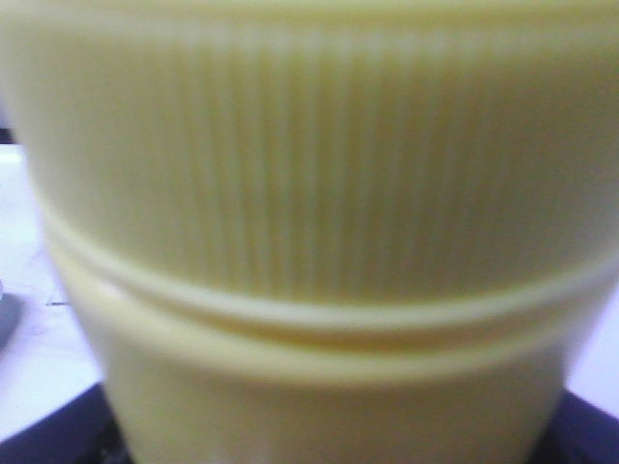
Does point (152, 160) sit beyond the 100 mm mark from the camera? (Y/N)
N
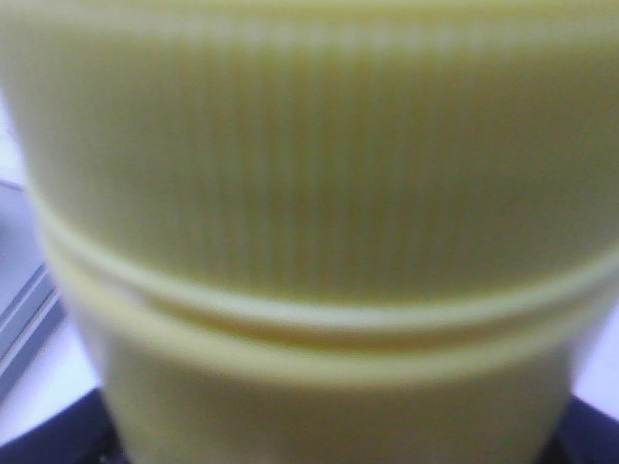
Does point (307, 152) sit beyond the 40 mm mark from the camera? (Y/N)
Y
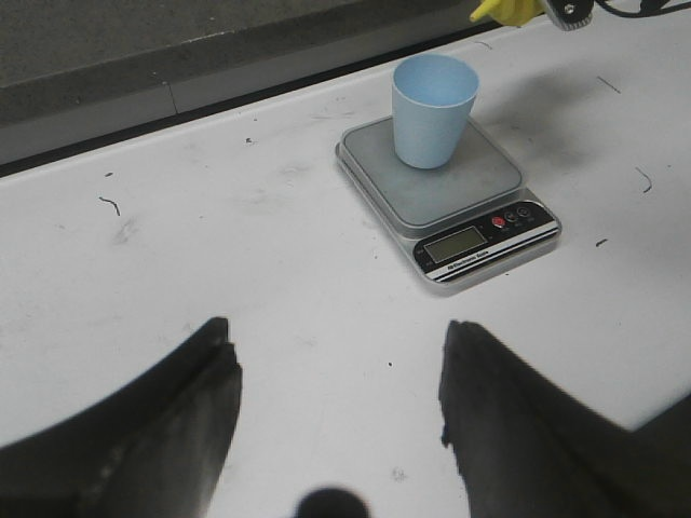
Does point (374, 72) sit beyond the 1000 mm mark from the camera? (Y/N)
N
